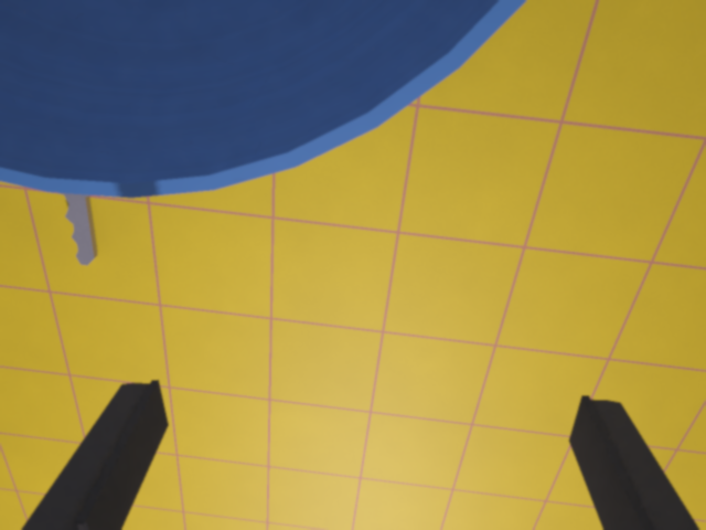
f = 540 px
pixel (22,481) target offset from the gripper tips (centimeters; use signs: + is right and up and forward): -15, -13, +8
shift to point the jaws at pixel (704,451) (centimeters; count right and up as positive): +13, -8
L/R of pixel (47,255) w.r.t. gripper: left
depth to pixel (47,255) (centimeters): 18
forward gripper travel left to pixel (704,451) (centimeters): 7
